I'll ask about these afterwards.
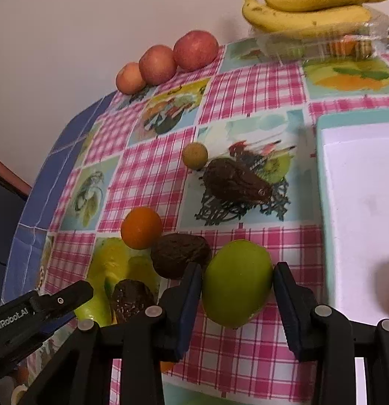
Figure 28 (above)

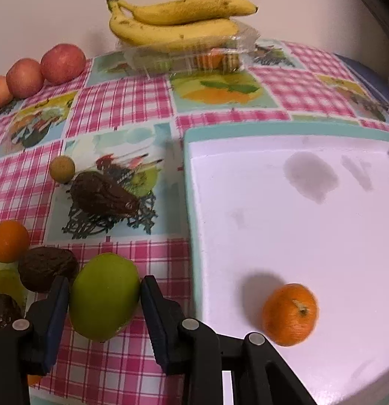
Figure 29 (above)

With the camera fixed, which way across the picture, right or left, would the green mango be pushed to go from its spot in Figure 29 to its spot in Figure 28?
right
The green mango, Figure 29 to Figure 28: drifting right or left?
right
